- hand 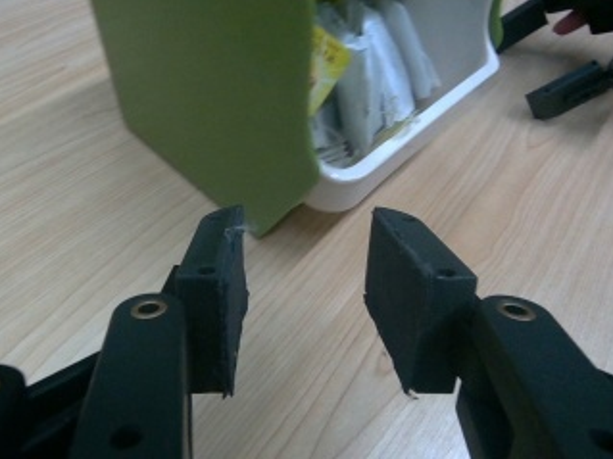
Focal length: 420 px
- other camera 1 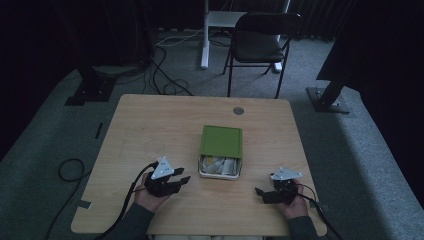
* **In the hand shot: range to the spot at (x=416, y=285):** 3in
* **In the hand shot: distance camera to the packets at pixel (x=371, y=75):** 7in
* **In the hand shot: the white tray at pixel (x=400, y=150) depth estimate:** 7in
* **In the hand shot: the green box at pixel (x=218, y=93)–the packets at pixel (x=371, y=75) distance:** 3in
